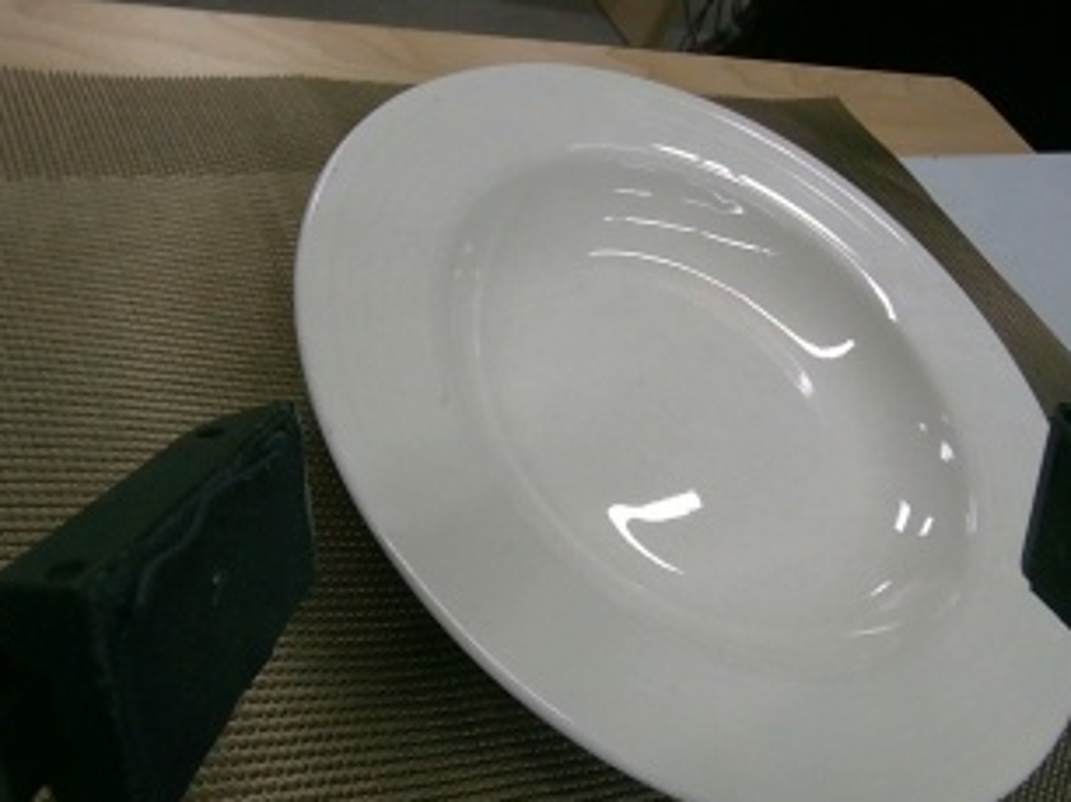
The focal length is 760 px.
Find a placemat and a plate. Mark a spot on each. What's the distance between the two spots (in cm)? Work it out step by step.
Placemat: at (75, 204), depth ~ 17.6 cm
Plate: at (684, 425), depth ~ 20.8 cm
Gap in the image plane ~ 15.5 cm
Depth gap = 20.8 - 17.6 = 3.2 cm
Distance = sqrt(gap in the image plane**2 + depth gap**2) = sqrt(15.5**2 + 3.2**2) = 15.8 cm
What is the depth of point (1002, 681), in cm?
16.8
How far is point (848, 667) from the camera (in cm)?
16.4
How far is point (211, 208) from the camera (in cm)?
19.2
